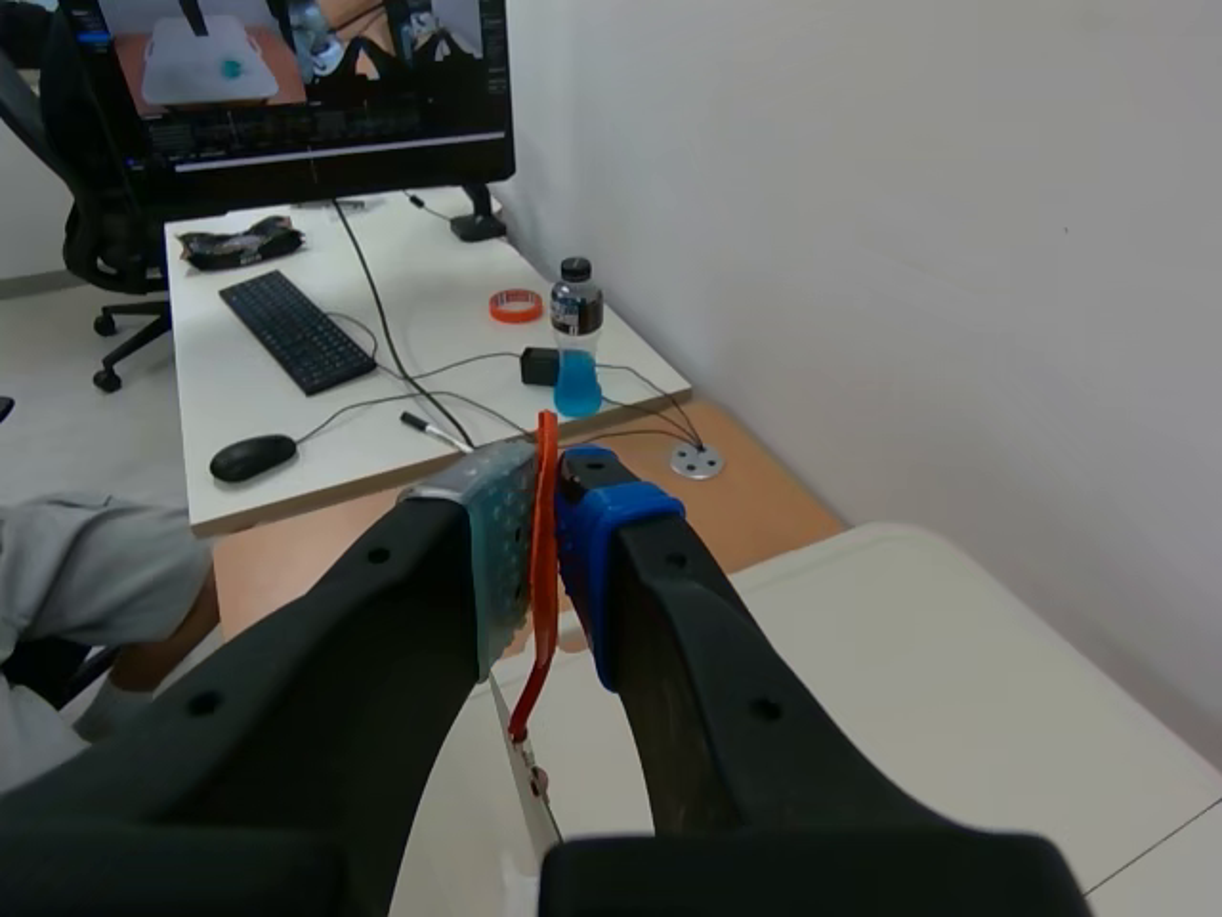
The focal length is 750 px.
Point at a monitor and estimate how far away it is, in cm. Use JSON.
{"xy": [235, 104], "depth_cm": 111.3}
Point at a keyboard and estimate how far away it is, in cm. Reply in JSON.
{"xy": [312, 348], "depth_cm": 117.0}
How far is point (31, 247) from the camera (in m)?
2.703
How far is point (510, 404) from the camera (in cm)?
109.0
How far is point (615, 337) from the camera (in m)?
1.239
